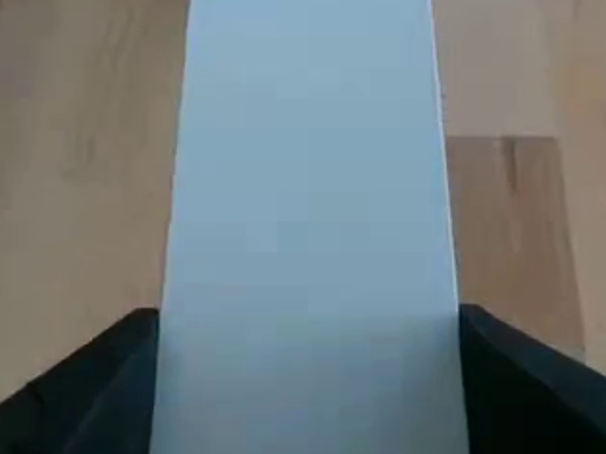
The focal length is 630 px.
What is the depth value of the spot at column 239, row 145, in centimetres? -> 10.6 cm
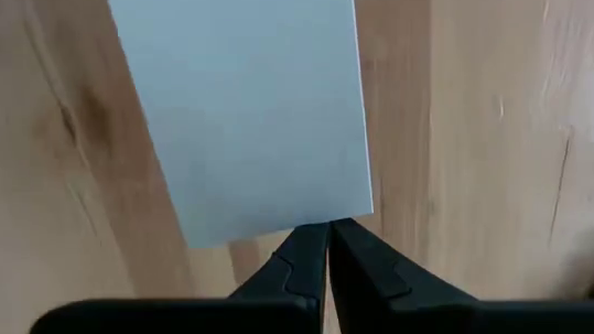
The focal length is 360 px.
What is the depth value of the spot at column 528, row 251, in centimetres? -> 17.3 cm
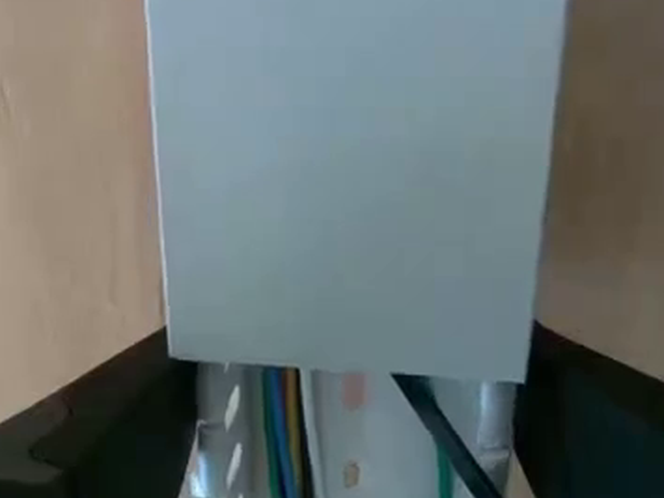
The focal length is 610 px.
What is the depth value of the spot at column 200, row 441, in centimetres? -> 9.2 cm
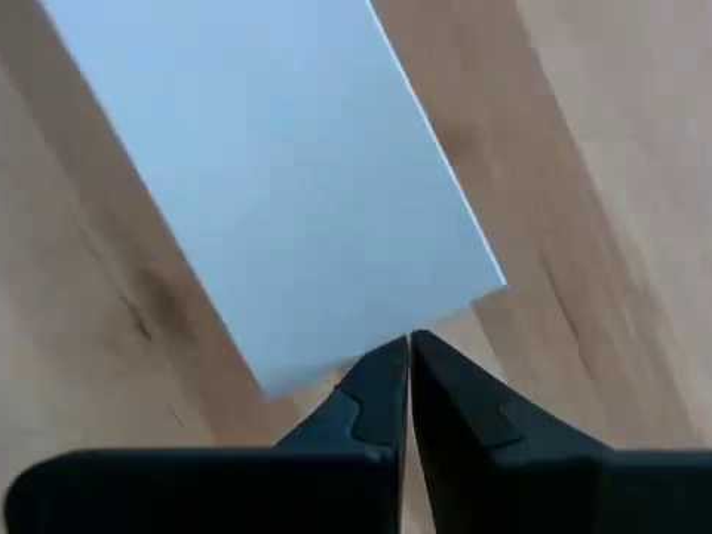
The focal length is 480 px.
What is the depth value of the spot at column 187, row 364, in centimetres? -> 14.5 cm
